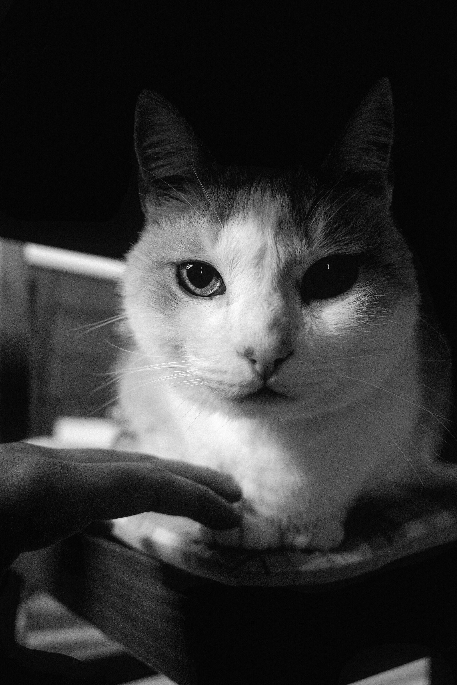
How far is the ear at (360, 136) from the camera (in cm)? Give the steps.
Endpoints: (386, 78), (341, 187)
Physical size ~ 6.3 cm
Size in the image = sqrt((386 - 341)**2 + (187 - 78)**2) = 118 px
Focal length ~ 530 px
Distance from the camera = focal length * physical size / size in the image = 530 * 6.3 / 118 = 28.3 cm
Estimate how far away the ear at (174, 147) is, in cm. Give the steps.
Endpoints: (147, 89), (160, 215)
Physical size ~ 6.8 cm
Size in the image = sqrt((160 - 147)**2 + (215 - 89)**2) = 127 px
Distance from the camera = focal length * physical size / size in the image = 530 * 6.8 / 127 = 28.4 cm
